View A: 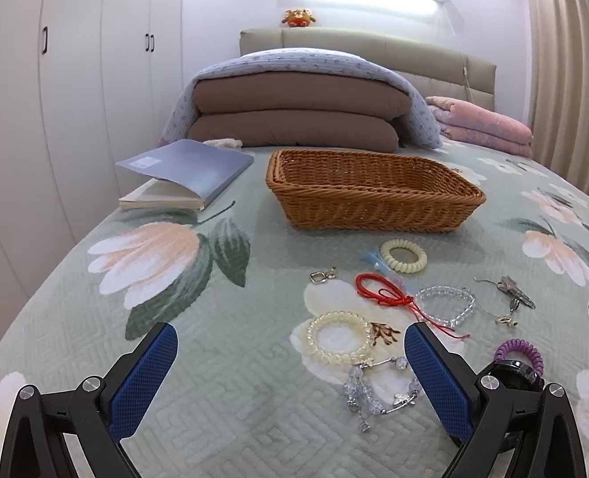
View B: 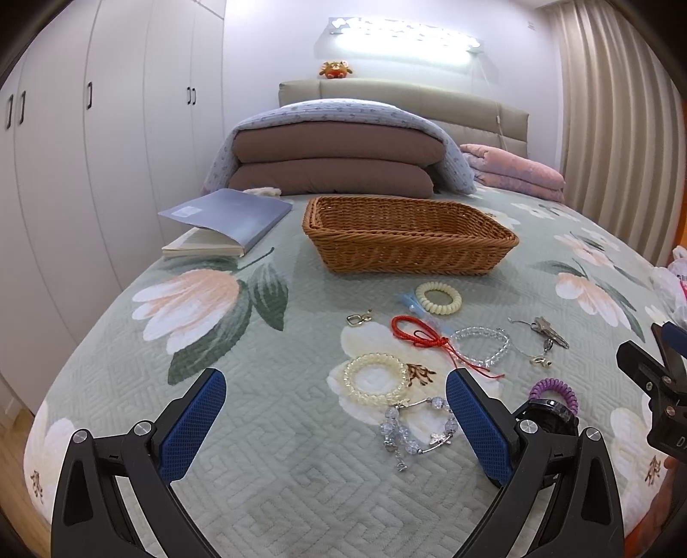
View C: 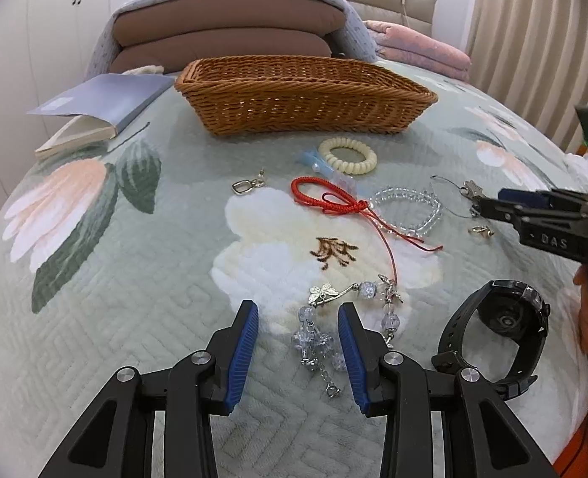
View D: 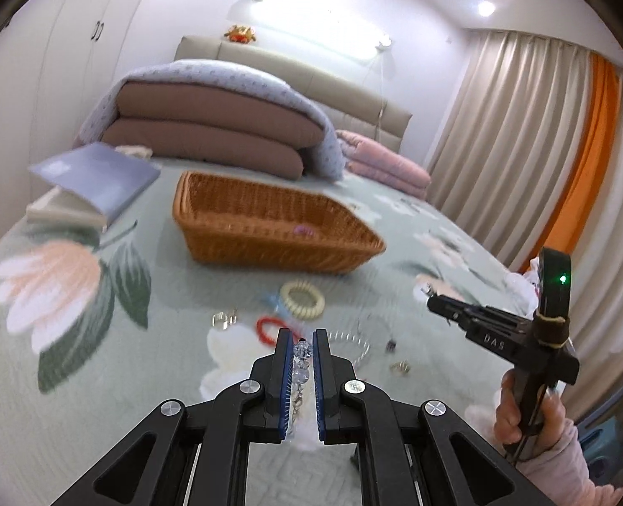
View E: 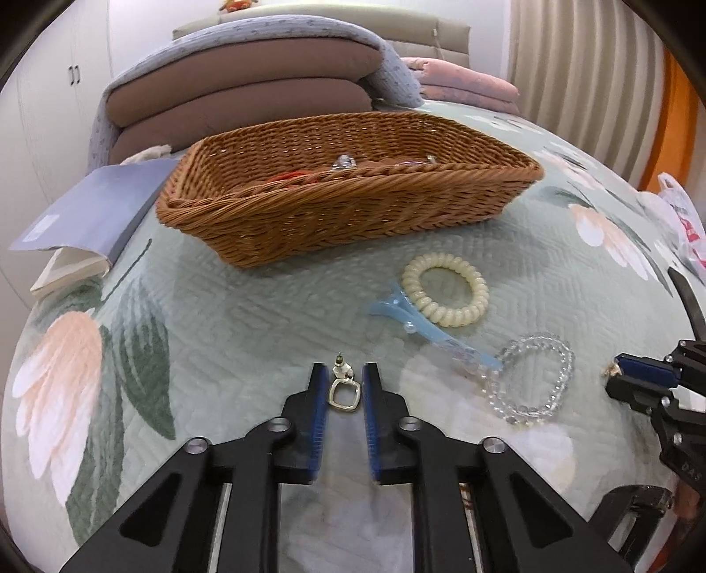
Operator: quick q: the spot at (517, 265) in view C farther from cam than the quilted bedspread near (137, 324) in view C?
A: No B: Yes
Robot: B
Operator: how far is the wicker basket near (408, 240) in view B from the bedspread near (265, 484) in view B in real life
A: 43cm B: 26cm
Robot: B
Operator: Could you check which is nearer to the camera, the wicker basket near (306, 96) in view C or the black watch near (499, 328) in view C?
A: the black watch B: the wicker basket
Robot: A
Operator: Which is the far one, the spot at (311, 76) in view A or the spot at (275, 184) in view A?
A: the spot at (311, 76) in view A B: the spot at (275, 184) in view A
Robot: A
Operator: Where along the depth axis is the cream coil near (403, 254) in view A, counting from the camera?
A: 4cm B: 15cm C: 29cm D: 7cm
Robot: C
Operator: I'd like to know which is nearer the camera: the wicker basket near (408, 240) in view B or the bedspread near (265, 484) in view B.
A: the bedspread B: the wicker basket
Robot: A
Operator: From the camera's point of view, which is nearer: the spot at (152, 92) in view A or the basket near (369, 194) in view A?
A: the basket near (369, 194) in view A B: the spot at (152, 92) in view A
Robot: A
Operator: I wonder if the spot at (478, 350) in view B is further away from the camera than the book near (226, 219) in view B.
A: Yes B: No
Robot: B
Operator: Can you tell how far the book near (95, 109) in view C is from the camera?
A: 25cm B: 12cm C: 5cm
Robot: A
